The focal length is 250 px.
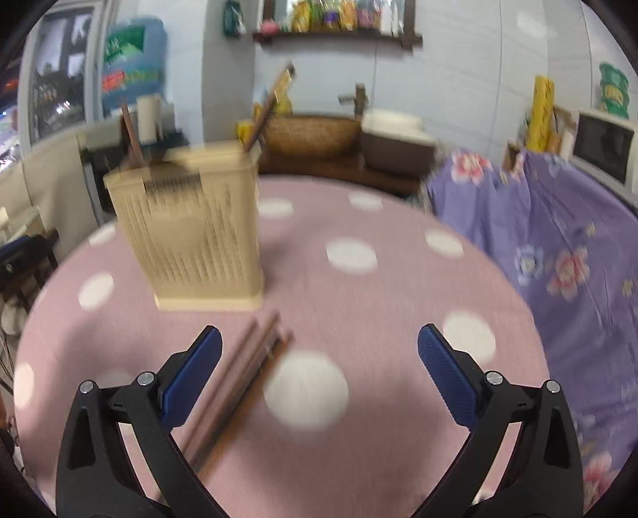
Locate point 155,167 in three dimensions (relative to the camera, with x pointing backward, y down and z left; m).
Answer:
(-0.146, -0.068, 0.124)

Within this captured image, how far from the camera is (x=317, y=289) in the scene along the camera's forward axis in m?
0.280

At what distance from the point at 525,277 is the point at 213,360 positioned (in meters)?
0.853

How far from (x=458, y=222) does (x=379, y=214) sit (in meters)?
0.315

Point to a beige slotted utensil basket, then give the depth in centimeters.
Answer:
[199,227], 18.5 centimeters

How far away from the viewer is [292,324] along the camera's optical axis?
9.36 inches

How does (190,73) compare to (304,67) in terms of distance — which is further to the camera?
(304,67)

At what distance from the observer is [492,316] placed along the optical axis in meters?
0.247

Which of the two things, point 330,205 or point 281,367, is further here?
point 330,205

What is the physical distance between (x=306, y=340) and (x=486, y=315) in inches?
8.76

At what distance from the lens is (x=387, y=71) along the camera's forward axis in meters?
0.817

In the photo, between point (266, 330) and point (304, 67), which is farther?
point (304, 67)

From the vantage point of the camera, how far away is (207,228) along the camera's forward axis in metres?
0.187

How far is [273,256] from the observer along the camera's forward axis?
0.329 m

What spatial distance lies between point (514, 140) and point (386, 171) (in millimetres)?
822

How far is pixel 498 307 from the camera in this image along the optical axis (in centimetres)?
25.9

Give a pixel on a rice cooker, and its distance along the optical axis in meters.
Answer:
[395, 140], 0.575 meters

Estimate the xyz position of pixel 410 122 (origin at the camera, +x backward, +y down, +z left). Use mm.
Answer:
(-553, -359, -241)

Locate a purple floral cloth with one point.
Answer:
(558, 247)

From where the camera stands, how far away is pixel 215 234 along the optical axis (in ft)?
0.631
